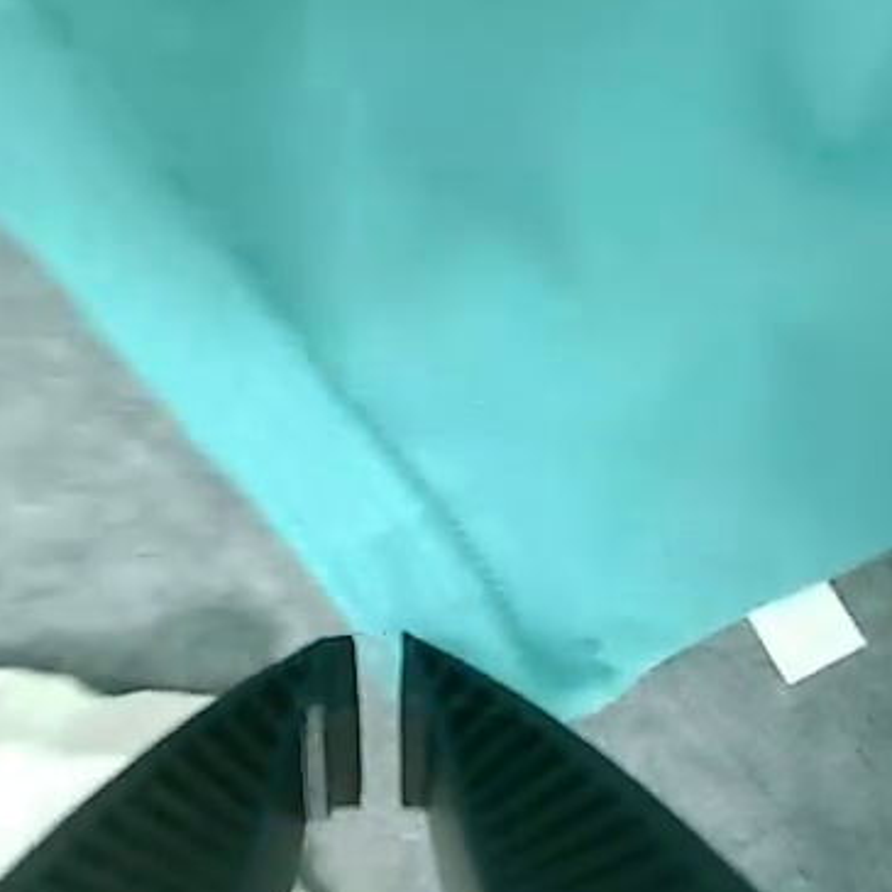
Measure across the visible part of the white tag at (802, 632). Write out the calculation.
Physical size ≈ 1.6 cm
Opposite edges: (767, 651), (847, 609)
Size in the image = sqrt((847 - 767)^2 + (651 - 609)^2) = 90 px
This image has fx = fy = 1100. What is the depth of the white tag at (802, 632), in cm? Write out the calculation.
Depth = focal length * physical size / size in the image = 1100 * 1.6 / 90 = 19.6 cm
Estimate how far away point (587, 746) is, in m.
0.110
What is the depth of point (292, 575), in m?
0.185
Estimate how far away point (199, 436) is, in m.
0.171
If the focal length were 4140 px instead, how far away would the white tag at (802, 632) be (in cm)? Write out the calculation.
Depth = focal length * physical size / size in the image = 4140 * 1.6 / 90 = 73.6 cm
